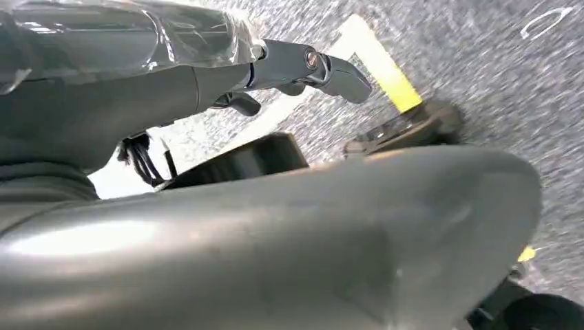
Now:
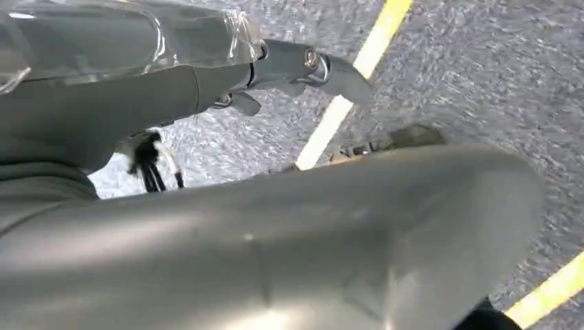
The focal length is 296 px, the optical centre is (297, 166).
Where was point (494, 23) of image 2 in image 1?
out of view
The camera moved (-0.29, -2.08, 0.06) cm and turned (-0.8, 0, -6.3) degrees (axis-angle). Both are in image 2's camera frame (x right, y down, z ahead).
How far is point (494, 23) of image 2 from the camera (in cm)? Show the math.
Match in image 1: out of view, so can't triangulate
Depth by eye ≈ 44.8 cm
